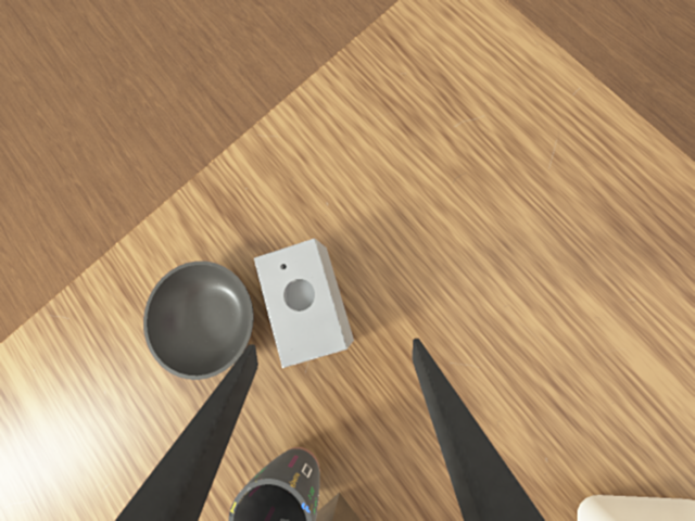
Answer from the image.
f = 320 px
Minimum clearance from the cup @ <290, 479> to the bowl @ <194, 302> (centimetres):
7cm
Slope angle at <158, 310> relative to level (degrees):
63 degrees
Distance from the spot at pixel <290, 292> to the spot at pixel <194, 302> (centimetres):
10cm
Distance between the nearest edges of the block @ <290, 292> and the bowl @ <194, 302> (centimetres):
2cm
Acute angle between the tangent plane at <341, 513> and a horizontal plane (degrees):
90 degrees
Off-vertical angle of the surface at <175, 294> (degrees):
41 degrees
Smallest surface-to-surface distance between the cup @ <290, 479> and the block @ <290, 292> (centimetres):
6cm
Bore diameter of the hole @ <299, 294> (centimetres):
2cm
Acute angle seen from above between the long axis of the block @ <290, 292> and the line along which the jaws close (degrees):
75 degrees
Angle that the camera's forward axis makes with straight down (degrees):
10 degrees
